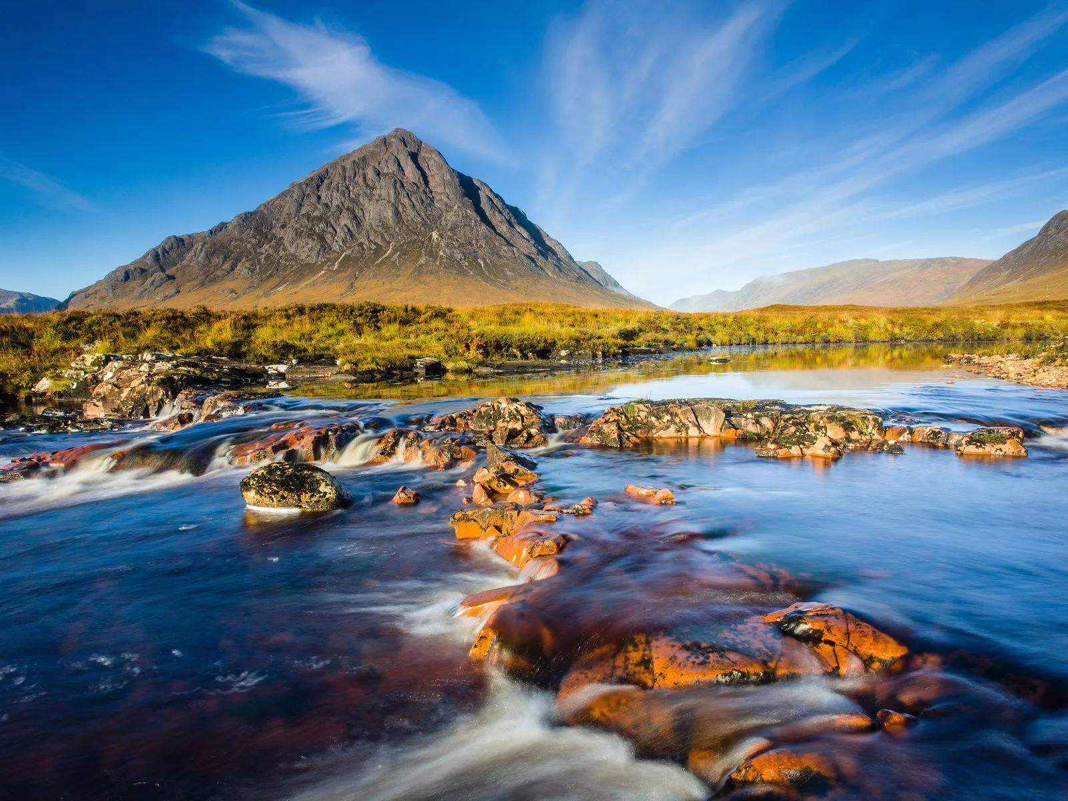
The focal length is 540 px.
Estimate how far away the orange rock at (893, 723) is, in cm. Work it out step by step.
Opposite edges: (876, 713), (915, 722)
Actual size ≈ 23.6 cm
Size in pixels = √((915 − 876)² + (722 − 713)²) = 40 px
Depth = focal length × actual size ÷ size in pixels = 540 × 23.6 ÷ 40 = 318.6 cm
